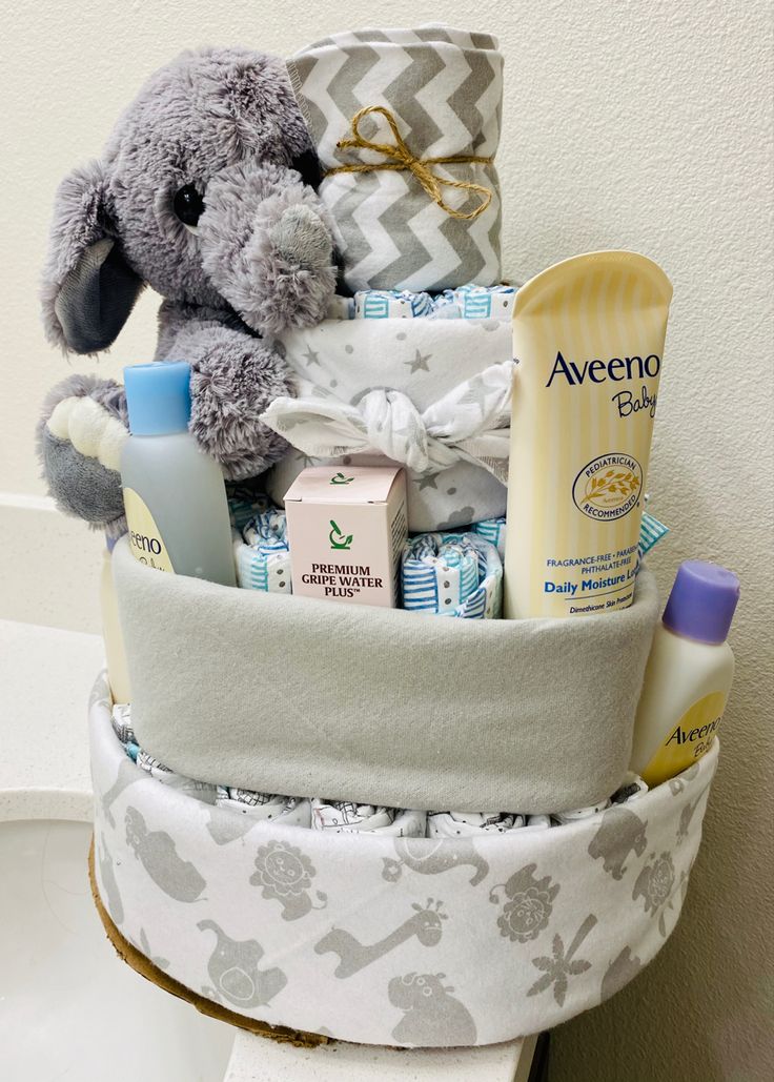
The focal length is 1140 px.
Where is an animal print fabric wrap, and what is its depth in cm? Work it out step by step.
Location: (389, 906)
Endpoints: (99, 890), (674, 924)
Apparent size = sqrt((674 - 99)^2 + (924 - 890)^2) = 576 px
True size ≈ 26.6 cm
Distance = focal length * true size / apparent size = 1140 * 26.6 / 576 = 52.6 cm
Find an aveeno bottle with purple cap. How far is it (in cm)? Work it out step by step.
Location: (686, 673)
Endpoints: (659, 783), (713, 565)
Apparent size = sqrt((713 - 659)^2 + (783 - 565)^2) = 225 px
True size ≈ 11.0 cm
Distance = focal length * true size / apparent size = 1140 * 11.0 / 225 = 55.7 cm
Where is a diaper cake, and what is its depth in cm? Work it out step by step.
Location: (373, 564)
Endpoints: (298, 57), (449, 1041)
Apparent size = sqrt((449 - 298)^2 + (1041 - 57)^2) = 996 px
True size ≈ 46.3 cm
Distance = focal length * true size / apparent size = 1140 * 46.3 / 996 = 53.0 cm
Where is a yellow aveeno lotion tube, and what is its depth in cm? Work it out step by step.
Location: (583, 431)
Endpoints: (559, 616), (602, 252)
Apparent size = sqrt((602 - 559)^2 + (616 - 252)^2) = 367 px
True size ≈ 16.0 cm
Distance = focal length * true size / apparent size = 1140 * 16.0 / 367 = 49.7 cm
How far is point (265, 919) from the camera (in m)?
0.527
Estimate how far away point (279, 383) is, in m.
0.547
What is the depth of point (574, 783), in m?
0.519
